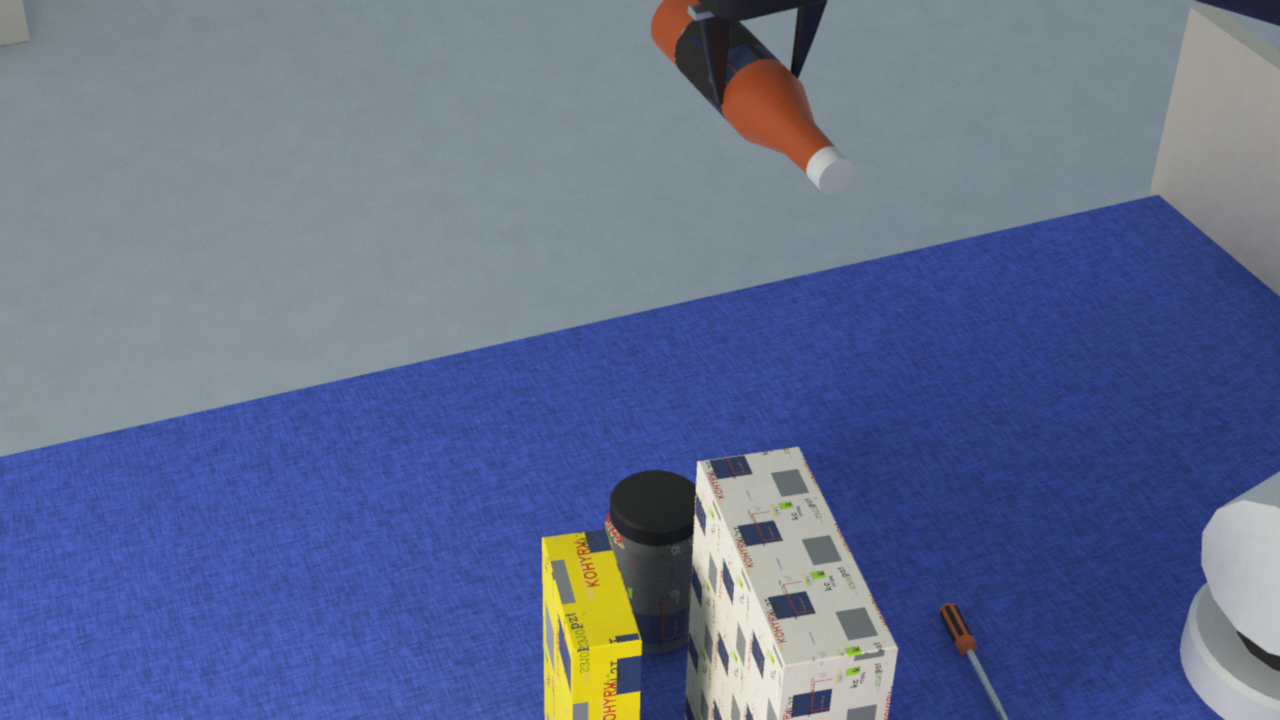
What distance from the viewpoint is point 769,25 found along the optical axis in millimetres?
3716

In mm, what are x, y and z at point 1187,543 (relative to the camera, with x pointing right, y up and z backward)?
(374, -125, -1256)

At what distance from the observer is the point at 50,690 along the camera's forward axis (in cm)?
112.8

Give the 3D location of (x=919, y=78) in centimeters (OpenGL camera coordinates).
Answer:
(53.9, 54.3, -355.1)

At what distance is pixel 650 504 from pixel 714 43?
392 mm

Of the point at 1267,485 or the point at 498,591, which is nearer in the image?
the point at 1267,485

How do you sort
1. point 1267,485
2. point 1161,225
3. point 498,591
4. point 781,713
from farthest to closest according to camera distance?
point 1161,225
point 498,591
point 1267,485
point 781,713

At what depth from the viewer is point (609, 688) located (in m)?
0.974

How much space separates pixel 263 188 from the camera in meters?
3.184

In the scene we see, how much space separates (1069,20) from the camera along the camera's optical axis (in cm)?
376.2

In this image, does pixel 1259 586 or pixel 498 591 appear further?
pixel 498 591

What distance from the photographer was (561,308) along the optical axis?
291.8 cm

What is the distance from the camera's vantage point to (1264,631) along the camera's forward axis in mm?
1087

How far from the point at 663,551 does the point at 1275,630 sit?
0.362 meters

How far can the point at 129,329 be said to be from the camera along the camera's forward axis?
9.349 feet

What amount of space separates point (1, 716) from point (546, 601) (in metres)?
0.351

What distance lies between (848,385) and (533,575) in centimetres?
31.0
